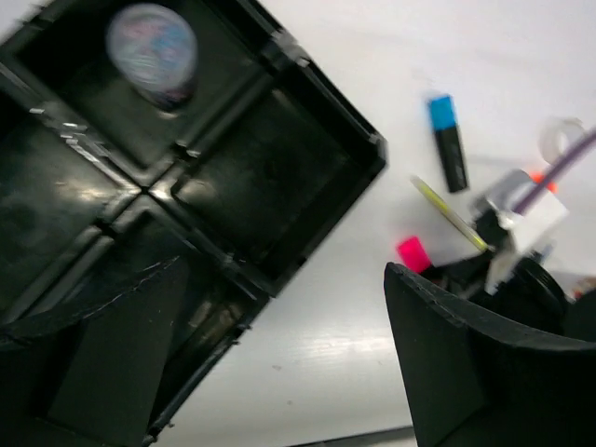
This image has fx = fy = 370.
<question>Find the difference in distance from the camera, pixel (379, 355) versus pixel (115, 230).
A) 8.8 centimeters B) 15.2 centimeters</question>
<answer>B) 15.2 centimeters</answer>
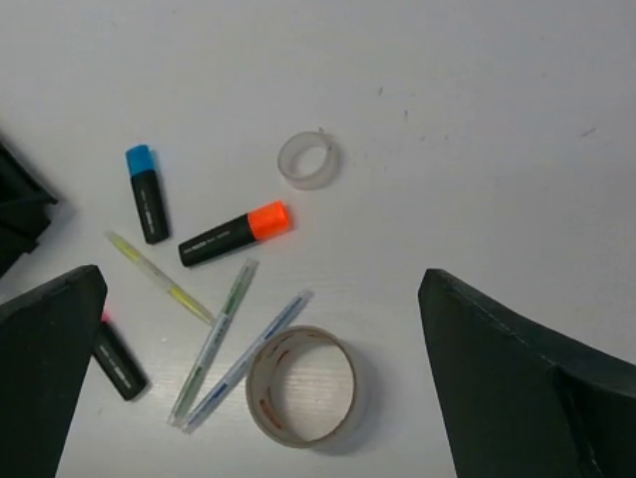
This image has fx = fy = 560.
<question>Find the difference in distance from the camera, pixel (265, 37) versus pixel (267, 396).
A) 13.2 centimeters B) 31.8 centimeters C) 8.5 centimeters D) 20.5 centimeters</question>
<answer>A) 13.2 centimeters</answer>
